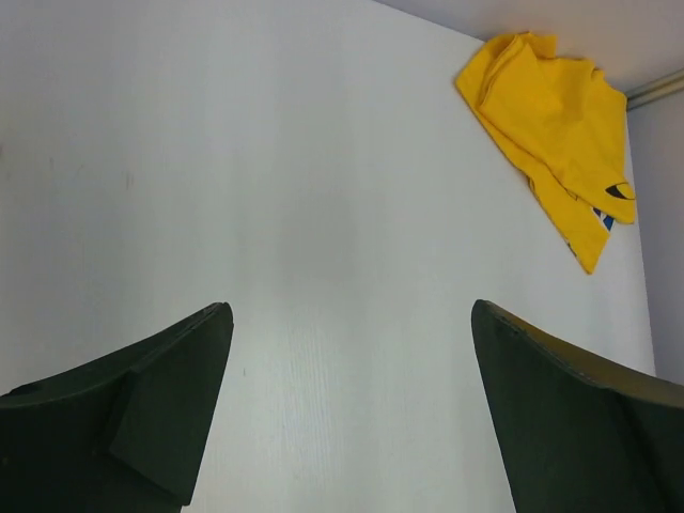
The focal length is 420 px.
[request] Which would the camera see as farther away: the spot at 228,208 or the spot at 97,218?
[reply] the spot at 228,208
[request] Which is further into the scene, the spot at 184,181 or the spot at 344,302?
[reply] the spot at 344,302
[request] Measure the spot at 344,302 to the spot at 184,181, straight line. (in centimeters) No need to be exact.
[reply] 20 cm
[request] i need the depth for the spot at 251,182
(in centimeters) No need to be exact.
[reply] 41 cm
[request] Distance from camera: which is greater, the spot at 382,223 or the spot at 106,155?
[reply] the spot at 382,223
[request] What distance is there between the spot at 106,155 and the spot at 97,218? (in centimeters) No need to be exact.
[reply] 5 cm
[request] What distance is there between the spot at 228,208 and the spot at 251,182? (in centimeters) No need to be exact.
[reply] 4 cm
